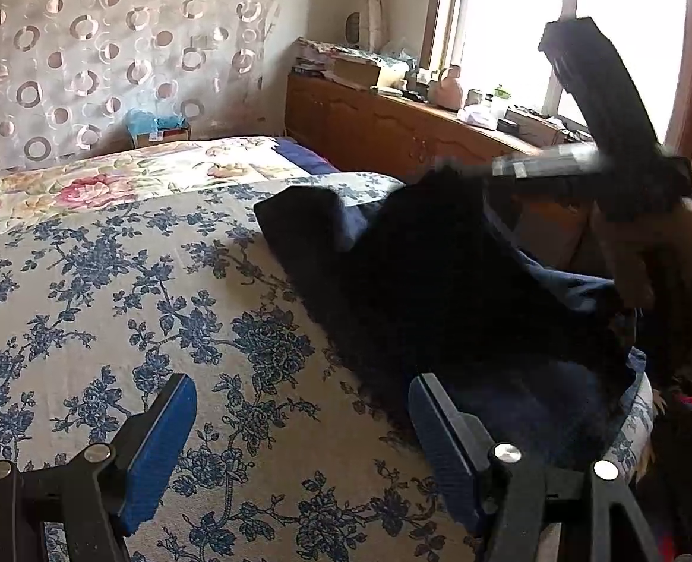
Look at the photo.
Depth estimate for the spot at 242,324, please.
A) 617 millimeters
B) 227 millimeters
C) 374 millimeters
Answer: B
What's the depth to the spot at 280,38?
A) 8101 millimeters
B) 1772 millimeters
C) 3789 millimeters
Answer: B
Estimate the true distance between the spot at 375,135 and the spot at 242,324.
A) 1592 millimeters
B) 762 millimeters
Answer: A
Between the spot at 435,495 and the spot at 63,546, how far is it?
A) 345 millimeters
B) 174 millimeters
C) 88 millimeters
Answer: B
which of the spot at 338,477 and the spot at 119,164 does the camera see from farther away
A) the spot at 338,477
B) the spot at 119,164
Answer: B
Roughly how far is the spot at 119,164 from the spot at 280,38 in the actual scene?
A) 660 millimeters
B) 1334 millimeters
Answer: B
What depth does the camera see the spot at 435,495 at?
A) 263 millimeters
B) 156 millimeters
Answer: B
